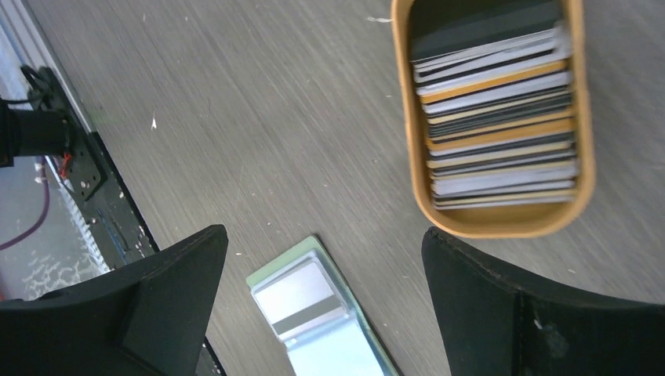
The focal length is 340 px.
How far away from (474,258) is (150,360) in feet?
0.311

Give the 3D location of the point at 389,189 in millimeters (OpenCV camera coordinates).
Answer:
(51, -2, 286)

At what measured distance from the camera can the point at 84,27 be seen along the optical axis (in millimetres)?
442

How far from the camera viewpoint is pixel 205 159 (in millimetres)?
376

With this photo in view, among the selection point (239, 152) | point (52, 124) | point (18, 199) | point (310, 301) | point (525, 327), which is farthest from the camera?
point (18, 199)

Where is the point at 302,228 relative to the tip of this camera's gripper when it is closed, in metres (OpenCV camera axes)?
(-0.023, 0.017, 0.182)

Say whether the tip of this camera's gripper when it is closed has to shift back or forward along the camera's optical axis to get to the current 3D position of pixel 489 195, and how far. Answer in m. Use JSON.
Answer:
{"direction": "forward", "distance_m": 0.078}

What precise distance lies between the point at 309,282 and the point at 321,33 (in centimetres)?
22.6

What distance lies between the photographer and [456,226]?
23.3 cm

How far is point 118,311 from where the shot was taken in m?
0.074

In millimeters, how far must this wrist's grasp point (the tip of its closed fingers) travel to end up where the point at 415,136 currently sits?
119

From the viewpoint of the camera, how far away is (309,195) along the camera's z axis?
1.057ft

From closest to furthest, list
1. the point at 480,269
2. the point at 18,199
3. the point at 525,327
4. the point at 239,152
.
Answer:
1. the point at 525,327
2. the point at 480,269
3. the point at 239,152
4. the point at 18,199

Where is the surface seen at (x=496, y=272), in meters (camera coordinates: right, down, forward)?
(0.045, 0.022, 0.091)

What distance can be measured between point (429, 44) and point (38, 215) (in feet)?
2.149

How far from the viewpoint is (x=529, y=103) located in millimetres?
208

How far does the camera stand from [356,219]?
0.304 meters

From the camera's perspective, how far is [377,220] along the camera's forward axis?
29.5 centimetres

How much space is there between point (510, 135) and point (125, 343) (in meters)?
0.226

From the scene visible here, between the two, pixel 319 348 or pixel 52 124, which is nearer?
pixel 319 348

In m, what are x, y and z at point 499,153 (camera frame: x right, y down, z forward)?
(0.111, -0.025, 0.220)

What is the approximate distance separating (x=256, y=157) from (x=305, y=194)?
0.067 m

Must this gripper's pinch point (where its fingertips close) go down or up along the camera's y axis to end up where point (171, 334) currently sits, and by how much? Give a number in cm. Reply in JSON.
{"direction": "down", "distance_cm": 2.3}

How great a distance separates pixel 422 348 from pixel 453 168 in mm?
164

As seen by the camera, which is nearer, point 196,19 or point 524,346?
point 524,346

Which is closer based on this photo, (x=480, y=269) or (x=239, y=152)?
(x=480, y=269)

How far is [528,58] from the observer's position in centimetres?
20.5
